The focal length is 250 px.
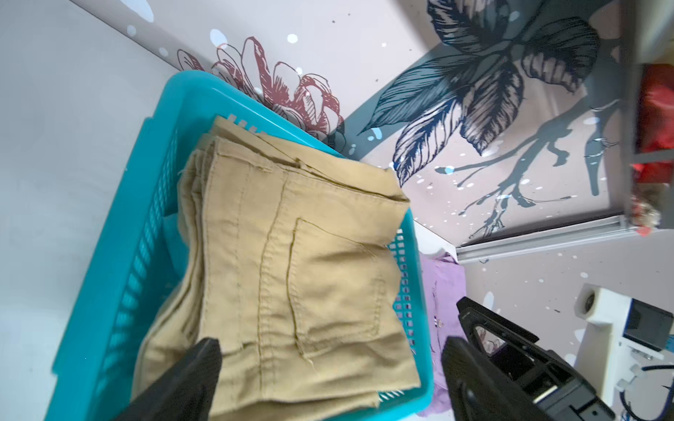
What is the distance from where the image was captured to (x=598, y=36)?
284 mm

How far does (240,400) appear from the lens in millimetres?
172

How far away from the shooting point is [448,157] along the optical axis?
1.575 feet

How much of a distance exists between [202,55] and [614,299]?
0.454 meters

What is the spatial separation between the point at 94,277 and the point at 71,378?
0.042 metres

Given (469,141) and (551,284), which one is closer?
(469,141)

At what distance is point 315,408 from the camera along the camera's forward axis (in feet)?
0.665

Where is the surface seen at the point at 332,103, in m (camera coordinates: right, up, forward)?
(-0.006, 0.149, 0.364)

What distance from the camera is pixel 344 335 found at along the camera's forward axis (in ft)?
0.859

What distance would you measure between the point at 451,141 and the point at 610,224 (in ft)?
1.672

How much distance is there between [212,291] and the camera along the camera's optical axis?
0.582 feet

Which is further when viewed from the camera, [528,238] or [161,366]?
[528,238]

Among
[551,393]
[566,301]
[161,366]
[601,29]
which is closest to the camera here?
[161,366]

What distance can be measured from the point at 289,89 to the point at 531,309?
79.7 centimetres

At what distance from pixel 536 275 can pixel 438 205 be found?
1.155ft

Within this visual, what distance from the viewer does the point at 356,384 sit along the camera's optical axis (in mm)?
230

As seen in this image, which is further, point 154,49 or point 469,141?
point 469,141

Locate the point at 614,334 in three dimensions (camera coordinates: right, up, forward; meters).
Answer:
(0.201, -0.084, 0.180)

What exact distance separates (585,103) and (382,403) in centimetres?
47.4

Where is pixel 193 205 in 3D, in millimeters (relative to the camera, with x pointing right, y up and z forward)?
(-114, 4, 193)

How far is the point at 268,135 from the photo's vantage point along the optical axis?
0.247m

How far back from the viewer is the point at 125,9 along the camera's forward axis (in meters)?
0.249

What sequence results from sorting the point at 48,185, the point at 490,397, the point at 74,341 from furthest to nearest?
1. the point at 48,185
2. the point at 74,341
3. the point at 490,397
